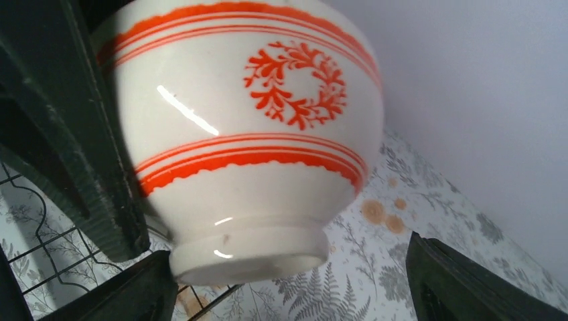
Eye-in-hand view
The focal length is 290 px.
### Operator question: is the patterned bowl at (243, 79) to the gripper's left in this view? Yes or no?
Yes.

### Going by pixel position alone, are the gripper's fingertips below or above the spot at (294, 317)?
Above.

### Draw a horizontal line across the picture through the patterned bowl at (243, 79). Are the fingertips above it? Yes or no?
No.

